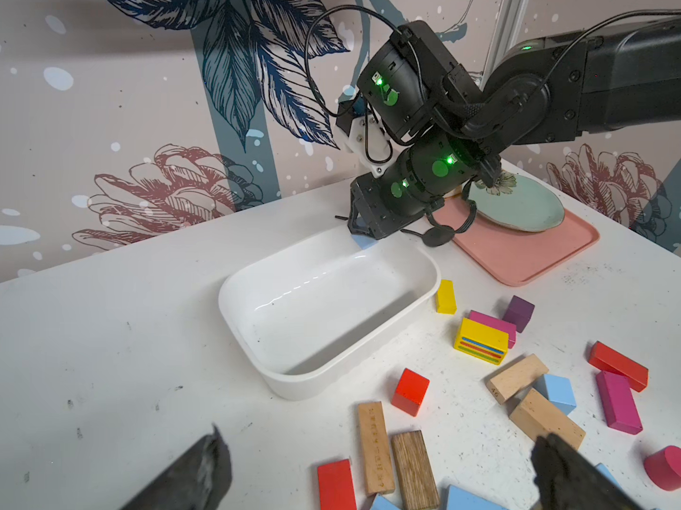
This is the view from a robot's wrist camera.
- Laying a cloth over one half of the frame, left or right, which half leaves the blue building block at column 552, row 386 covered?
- right
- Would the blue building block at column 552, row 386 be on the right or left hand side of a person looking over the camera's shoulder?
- right
